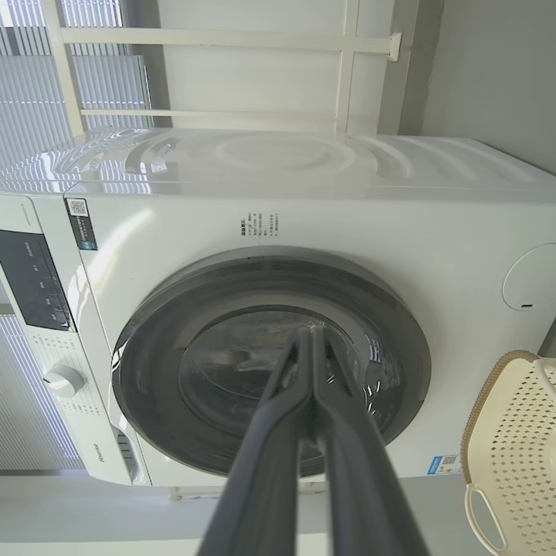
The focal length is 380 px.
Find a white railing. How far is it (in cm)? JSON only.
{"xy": [347, 43], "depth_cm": 97.8}
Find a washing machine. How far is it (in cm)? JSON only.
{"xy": [185, 242], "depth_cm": 44.3}
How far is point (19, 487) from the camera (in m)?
1.775
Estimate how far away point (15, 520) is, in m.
1.642
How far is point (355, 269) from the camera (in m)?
0.440
